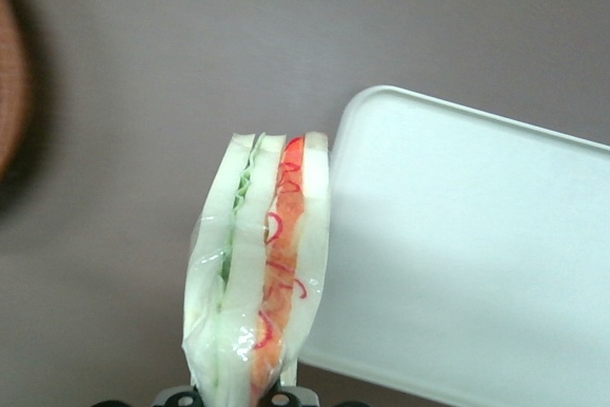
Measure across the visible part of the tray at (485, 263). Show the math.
Real span ≈ 27.1 cm
Opposite edges: (443, 402), (520, 122)
Span in the image = sqrt((520 - 443)^2 + (402 - 122)^2) = 290 px
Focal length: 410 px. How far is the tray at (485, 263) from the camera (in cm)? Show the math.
Distance = focal length * real span / span in the image = 410 * 27.1 / 290 = 38.3 cm
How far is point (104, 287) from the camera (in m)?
0.415
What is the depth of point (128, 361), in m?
0.431
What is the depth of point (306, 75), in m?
0.353
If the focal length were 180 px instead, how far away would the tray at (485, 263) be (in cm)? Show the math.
Distance = focal length * real span / span in the image = 180 * 27.1 / 290 = 16.8 cm
